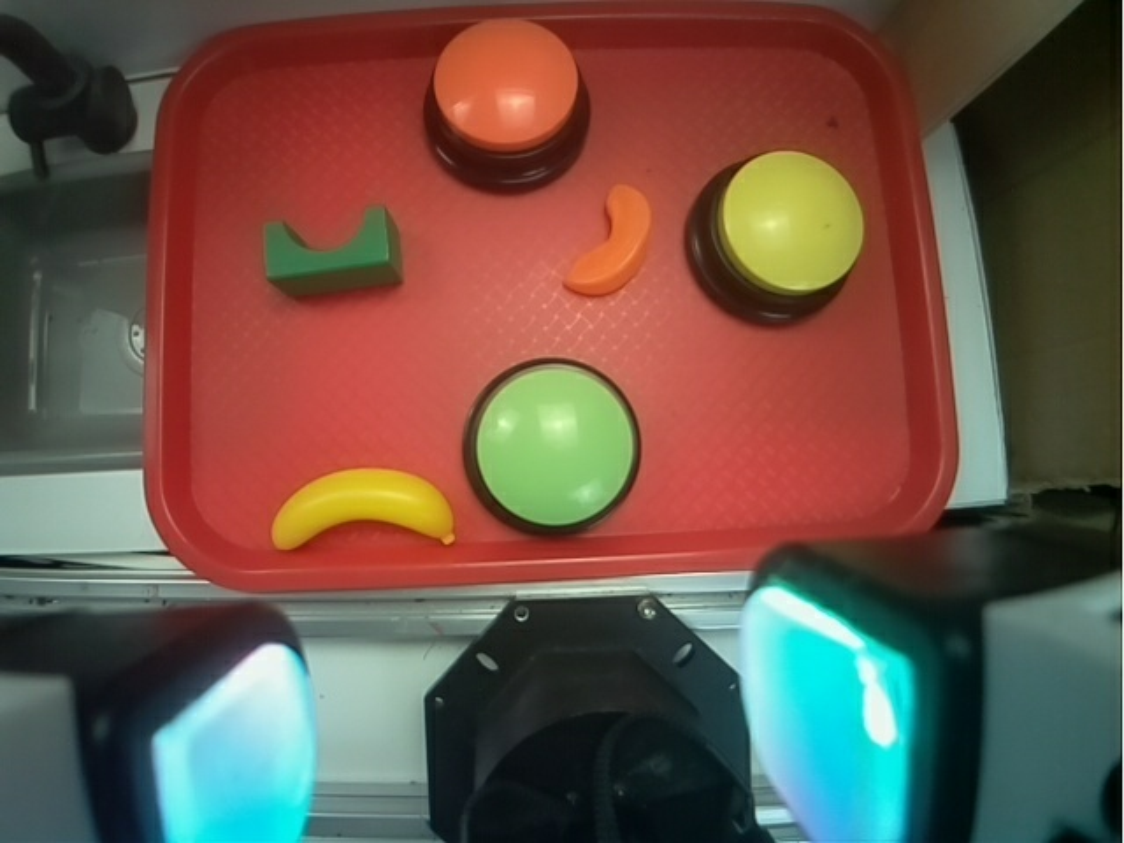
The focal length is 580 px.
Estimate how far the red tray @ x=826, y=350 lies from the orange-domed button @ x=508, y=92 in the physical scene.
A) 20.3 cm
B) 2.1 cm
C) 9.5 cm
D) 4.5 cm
A
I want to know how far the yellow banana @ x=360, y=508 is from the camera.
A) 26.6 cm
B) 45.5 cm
A
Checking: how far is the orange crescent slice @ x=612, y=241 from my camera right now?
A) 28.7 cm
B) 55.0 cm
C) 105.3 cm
A
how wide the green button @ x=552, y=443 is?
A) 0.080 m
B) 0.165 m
A
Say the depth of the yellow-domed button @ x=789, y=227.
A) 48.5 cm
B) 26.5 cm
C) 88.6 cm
B
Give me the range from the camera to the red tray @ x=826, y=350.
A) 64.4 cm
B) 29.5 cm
B
